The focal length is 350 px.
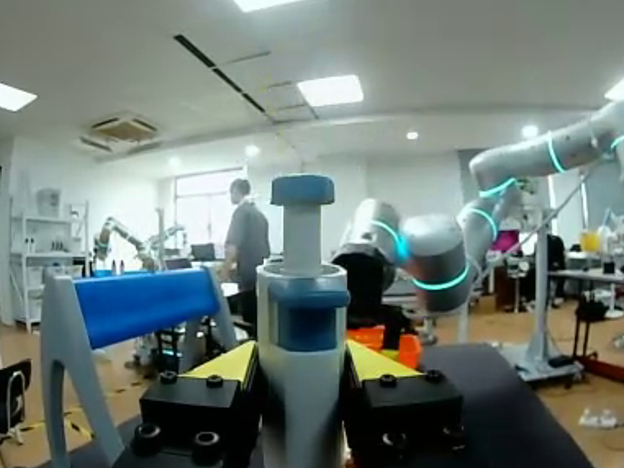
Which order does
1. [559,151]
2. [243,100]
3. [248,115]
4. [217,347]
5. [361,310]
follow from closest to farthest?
[361,310] < [559,151] < [217,347] < [243,100] < [248,115]

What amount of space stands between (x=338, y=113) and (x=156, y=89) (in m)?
2.156

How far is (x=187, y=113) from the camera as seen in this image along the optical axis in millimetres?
3715

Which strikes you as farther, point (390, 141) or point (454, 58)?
point (390, 141)

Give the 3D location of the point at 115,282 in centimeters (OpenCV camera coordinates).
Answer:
(-19.9, 5.2, 31.3)

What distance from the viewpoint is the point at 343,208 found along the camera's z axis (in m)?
5.542

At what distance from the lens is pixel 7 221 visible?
3.242 metres

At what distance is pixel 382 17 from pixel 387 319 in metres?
2.463

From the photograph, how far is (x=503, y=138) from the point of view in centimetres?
462.0

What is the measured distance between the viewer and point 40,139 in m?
3.667

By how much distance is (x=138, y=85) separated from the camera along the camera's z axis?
286.5cm

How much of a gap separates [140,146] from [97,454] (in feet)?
16.668

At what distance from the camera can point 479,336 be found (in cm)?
339.9

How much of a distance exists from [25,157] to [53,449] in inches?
196.80

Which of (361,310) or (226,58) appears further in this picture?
(226,58)

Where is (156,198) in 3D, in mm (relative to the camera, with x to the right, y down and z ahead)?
(-2866, -628, 5951)

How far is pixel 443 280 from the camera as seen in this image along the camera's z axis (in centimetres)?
52.8
